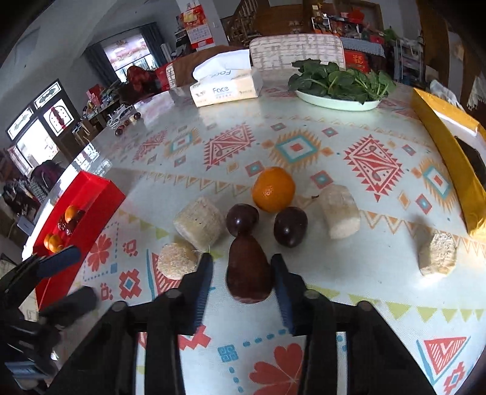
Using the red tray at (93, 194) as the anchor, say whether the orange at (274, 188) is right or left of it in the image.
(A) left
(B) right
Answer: B
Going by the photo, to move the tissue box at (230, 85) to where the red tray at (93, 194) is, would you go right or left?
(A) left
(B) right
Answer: A
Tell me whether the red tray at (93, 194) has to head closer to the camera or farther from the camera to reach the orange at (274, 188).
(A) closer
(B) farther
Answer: A
